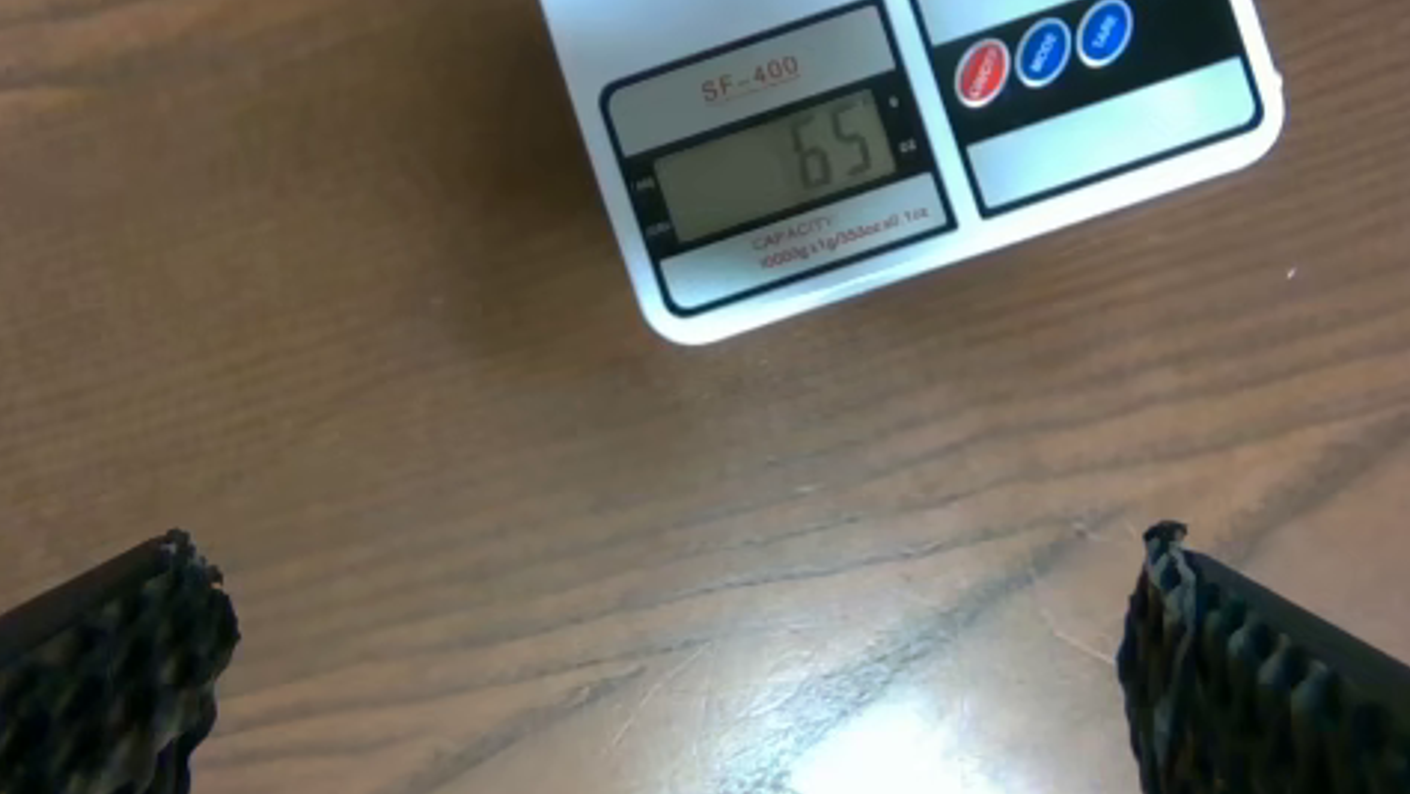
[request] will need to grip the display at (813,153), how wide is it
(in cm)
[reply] 1.9 cm.
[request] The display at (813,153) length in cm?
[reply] 5.1 cm.
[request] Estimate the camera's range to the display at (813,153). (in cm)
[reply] 21.7 cm.
